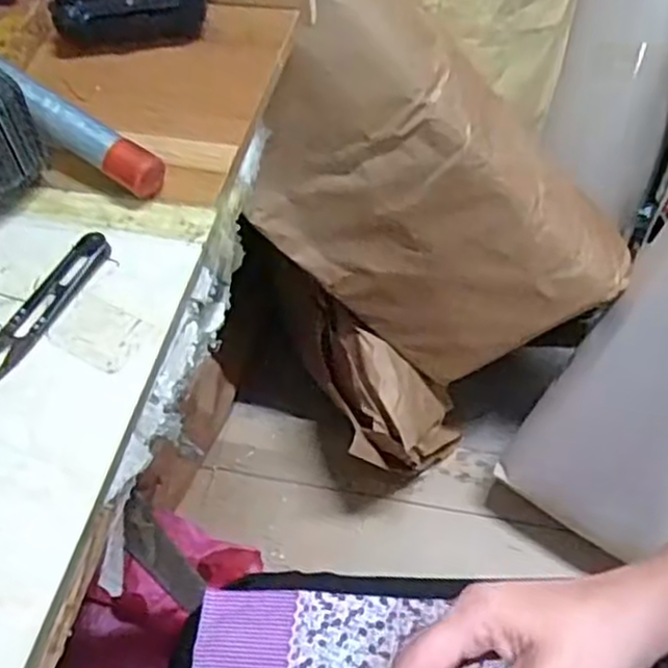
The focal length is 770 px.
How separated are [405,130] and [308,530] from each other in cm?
54.9

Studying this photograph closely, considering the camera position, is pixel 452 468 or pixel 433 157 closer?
pixel 433 157

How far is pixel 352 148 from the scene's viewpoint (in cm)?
77.0

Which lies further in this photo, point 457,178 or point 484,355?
point 484,355

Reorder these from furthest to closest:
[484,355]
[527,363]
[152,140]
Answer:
[527,363] → [484,355] → [152,140]

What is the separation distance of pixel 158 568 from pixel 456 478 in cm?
57.3

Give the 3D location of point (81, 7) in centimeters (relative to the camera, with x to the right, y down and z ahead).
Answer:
(-18.0, -23.2, 54.7)

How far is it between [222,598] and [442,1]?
25.05 inches

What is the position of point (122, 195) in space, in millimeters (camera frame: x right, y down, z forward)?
(-127, -83, 459)

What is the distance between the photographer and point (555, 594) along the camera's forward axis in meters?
0.33

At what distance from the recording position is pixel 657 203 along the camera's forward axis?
1.05 m

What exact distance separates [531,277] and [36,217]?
1.820 feet

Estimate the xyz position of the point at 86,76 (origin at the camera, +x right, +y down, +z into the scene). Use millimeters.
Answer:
(-169, -177, 526)

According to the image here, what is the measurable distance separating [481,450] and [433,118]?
0.52 m

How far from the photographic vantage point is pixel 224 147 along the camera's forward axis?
0.48m

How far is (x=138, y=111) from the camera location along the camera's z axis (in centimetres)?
50.2

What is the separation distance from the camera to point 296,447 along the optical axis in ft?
3.64

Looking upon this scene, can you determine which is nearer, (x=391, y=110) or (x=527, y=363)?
(x=391, y=110)

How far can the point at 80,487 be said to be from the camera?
36.0 cm

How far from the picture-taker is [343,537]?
102.3 centimetres

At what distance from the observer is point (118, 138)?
1.463 feet

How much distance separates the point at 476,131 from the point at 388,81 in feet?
0.34

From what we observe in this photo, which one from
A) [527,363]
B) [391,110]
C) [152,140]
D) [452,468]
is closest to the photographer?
[152,140]
